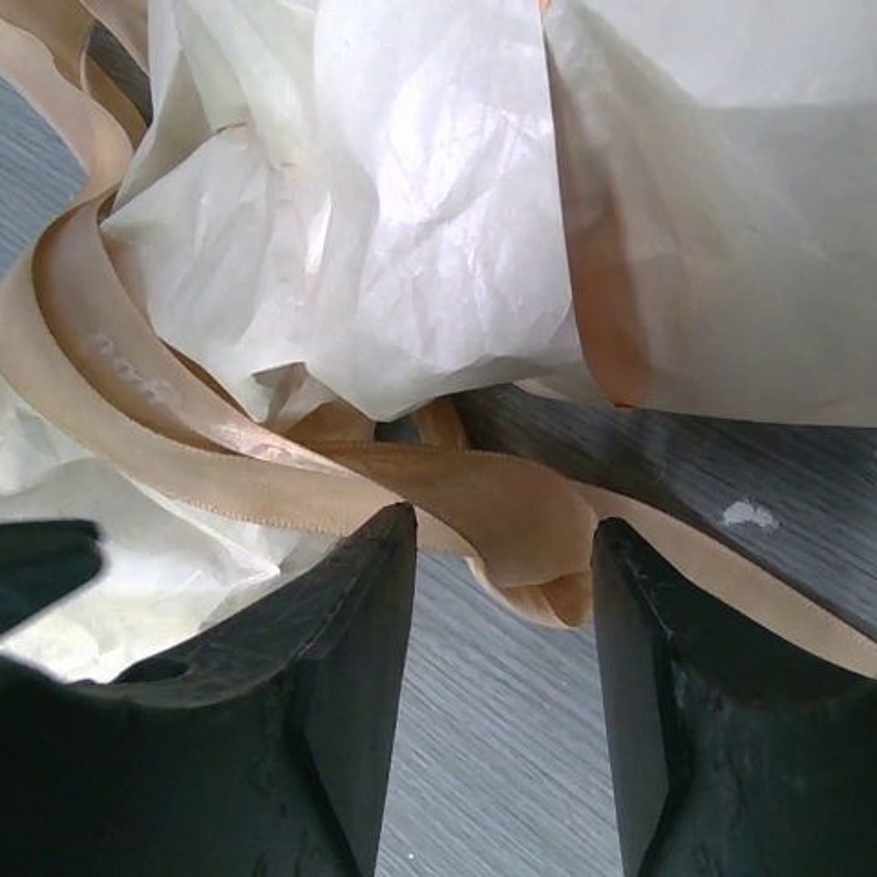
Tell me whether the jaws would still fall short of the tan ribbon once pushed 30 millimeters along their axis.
no
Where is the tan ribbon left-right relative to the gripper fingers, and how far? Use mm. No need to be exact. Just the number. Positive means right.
-72
